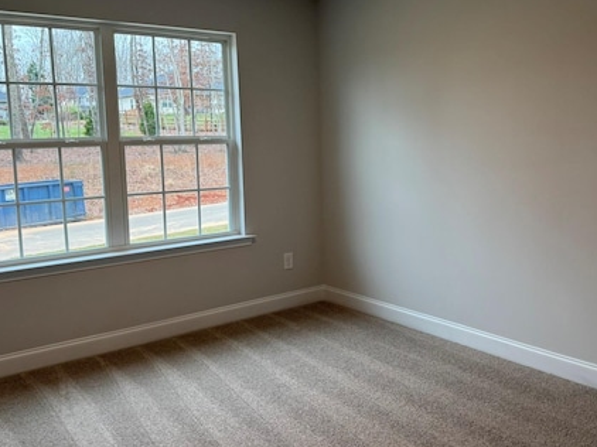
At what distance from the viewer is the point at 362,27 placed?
420 centimetres

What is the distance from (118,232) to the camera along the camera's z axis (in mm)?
4008

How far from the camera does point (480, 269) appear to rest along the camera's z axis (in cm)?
359

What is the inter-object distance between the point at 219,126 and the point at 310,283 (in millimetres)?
1452

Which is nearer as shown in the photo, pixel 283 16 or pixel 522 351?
pixel 522 351

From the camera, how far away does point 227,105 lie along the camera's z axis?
439 centimetres

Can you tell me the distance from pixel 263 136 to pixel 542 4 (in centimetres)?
218

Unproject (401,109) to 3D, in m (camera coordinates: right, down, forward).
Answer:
(0.71, -0.78, 3.99)

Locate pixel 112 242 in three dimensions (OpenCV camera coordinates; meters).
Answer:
(-1.20, 0.12, 3.99)

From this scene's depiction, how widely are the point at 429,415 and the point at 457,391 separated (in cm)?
32

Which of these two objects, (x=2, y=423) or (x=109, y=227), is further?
(x=109, y=227)

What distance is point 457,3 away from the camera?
349 cm

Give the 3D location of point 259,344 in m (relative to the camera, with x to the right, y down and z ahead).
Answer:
(-0.25, 0.79, 3.93)

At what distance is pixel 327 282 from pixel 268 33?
2.02 m

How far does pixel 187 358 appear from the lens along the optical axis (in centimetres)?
375

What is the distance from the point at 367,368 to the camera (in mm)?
3453

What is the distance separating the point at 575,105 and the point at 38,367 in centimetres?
341

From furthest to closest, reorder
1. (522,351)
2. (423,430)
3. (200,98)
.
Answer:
1. (200,98)
2. (522,351)
3. (423,430)

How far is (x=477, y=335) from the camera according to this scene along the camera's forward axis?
3651mm

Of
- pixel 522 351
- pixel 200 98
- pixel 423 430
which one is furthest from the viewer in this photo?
pixel 200 98

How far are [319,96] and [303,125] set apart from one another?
0.88ft

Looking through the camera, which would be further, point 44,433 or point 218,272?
point 218,272

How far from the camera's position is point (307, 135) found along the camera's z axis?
468 centimetres
